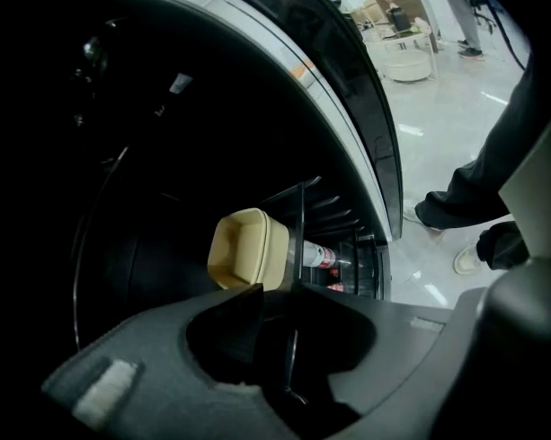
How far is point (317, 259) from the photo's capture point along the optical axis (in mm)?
308

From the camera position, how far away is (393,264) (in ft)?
1.693

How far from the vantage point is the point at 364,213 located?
0.856ft

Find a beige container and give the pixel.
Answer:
(241,250)

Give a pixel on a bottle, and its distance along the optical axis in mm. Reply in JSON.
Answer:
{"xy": [321, 257], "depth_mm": 317}

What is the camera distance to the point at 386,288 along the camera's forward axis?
1.552 ft

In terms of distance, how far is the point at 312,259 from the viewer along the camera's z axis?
0.295 meters

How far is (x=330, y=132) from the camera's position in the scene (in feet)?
0.407

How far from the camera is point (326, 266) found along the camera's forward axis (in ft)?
1.150

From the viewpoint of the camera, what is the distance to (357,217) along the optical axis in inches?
10.87
